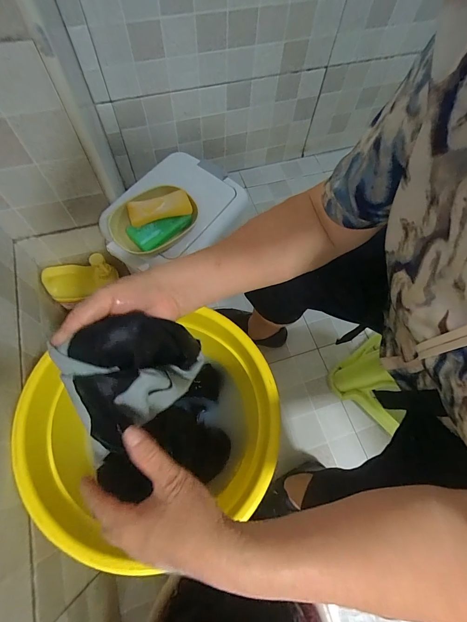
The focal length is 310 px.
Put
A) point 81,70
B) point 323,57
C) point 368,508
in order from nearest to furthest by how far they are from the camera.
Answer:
point 368,508
point 81,70
point 323,57

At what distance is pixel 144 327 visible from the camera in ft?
0.970

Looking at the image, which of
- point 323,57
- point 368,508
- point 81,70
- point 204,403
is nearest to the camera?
point 368,508

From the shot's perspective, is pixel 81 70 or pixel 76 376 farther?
pixel 81 70

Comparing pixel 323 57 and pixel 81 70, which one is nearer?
pixel 81 70

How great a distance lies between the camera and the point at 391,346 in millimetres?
423

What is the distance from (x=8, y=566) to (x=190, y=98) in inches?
40.22

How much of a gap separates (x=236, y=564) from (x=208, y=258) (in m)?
0.264

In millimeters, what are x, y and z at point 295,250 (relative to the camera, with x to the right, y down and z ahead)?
(69, -67, 340)

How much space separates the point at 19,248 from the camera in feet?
2.034

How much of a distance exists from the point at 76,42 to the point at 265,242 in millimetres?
730

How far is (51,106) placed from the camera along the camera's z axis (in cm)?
41.6

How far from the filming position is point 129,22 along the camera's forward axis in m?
0.695

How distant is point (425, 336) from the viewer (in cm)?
29.2

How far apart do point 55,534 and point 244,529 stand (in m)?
0.281

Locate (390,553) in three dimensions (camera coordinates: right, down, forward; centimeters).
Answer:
(11.4, 17.7, 22.3)

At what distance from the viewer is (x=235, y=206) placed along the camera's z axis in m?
0.597

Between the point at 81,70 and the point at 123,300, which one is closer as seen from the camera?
the point at 123,300

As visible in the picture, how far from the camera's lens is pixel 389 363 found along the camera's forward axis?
1.367ft

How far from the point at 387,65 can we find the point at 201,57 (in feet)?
1.897

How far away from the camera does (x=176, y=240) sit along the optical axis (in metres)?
0.529

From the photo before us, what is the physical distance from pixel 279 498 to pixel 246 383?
0.934ft

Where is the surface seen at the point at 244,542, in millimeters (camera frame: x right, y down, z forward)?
(8, 169, 224)
